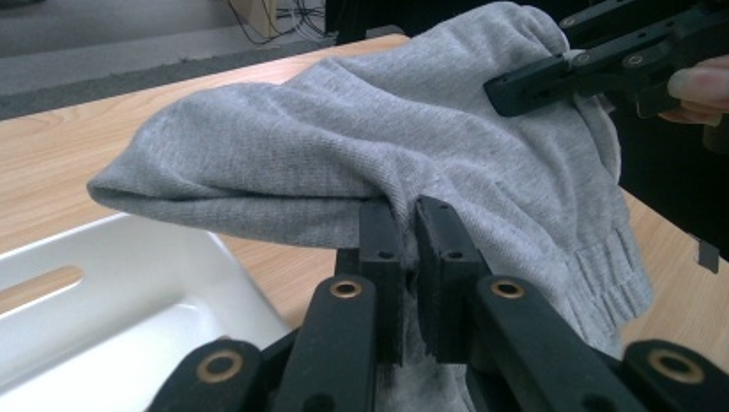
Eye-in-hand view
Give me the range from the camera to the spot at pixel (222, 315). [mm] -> About 260 mm.
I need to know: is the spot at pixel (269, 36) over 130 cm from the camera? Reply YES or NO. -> YES
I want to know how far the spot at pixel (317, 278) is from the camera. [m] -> Roughly 0.318 m from the viewpoint.
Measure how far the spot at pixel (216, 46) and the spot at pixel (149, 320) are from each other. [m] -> I get 1.530 m.
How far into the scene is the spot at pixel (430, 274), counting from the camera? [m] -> I'd estimate 0.086 m.
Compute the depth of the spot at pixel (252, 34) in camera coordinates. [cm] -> 165.9 cm or so.
